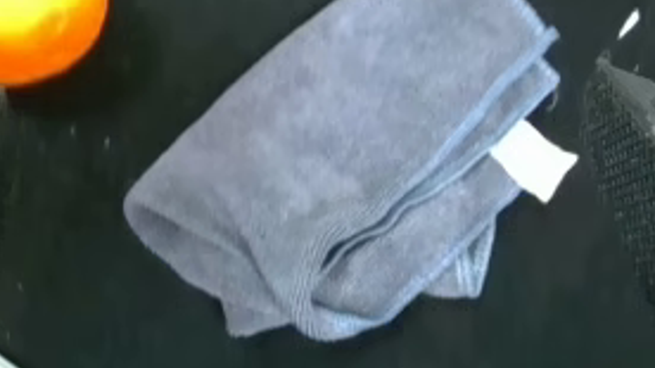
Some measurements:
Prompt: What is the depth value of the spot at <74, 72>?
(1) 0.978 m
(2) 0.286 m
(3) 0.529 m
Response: (2) 0.286 m

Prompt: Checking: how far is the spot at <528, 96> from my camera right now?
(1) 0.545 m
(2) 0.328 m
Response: (2) 0.328 m

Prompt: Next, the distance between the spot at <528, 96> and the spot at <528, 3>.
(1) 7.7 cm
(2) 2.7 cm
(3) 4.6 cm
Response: (3) 4.6 cm

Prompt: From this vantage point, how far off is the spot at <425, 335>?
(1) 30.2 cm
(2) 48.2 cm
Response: (1) 30.2 cm

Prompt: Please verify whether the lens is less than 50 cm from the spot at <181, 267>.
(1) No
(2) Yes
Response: (2) Yes

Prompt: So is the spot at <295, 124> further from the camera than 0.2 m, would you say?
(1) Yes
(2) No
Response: (1) Yes

